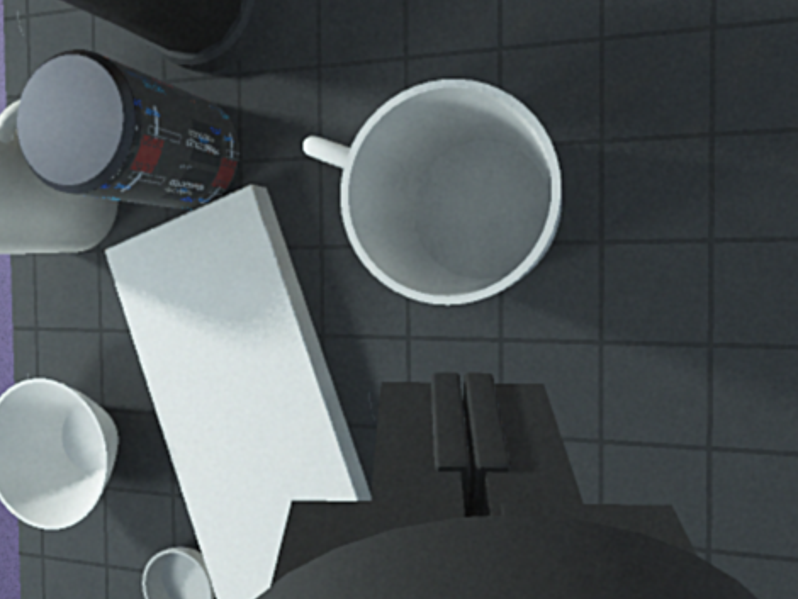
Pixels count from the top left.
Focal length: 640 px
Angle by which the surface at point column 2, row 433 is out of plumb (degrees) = 28 deg
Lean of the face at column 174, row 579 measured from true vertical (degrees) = 90 deg
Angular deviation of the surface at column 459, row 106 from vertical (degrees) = 2 deg
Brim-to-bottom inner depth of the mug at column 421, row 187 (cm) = 9.7 centimeters
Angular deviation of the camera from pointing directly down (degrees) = 17 deg
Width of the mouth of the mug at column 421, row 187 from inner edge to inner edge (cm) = 9.3 centimeters
